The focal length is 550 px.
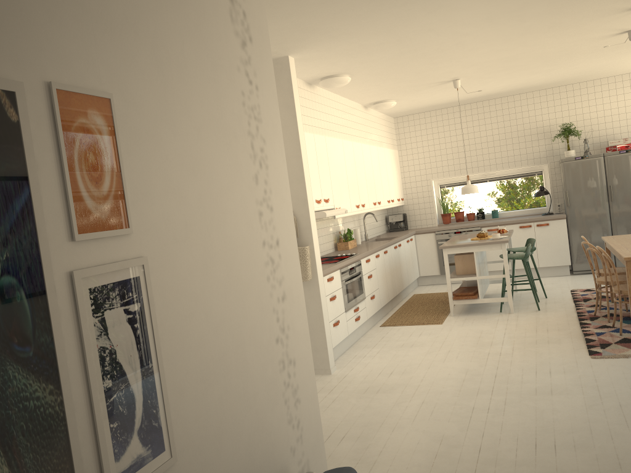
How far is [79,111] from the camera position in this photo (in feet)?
3.36

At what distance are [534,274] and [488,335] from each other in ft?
10.8

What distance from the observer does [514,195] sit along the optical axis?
9086 mm

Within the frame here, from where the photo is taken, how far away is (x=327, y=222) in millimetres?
6993

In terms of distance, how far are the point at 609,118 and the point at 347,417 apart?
6.82 m

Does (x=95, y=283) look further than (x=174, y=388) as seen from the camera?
No

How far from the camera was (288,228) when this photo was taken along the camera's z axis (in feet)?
6.00

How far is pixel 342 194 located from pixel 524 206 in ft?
12.9

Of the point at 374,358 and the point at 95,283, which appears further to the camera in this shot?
the point at 374,358

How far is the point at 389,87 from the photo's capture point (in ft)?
22.5

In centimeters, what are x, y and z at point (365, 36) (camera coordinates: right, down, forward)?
(42, -165, 460)

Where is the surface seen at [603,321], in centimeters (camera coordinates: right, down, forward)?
(288, 89, 546)

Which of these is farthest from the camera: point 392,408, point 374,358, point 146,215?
point 374,358

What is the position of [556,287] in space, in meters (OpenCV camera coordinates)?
(3.33, 0.76, 7.54)

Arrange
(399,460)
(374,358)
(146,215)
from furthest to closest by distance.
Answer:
(374,358) > (399,460) > (146,215)

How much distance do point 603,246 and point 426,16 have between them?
537cm

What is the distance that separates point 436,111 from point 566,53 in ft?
10.1

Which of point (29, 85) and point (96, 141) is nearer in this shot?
point (29, 85)

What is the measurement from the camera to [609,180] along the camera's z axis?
7.93 m

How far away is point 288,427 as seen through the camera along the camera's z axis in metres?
1.67

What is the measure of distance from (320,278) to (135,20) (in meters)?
3.92

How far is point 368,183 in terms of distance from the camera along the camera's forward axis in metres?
7.70

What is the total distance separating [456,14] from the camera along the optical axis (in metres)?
4.34
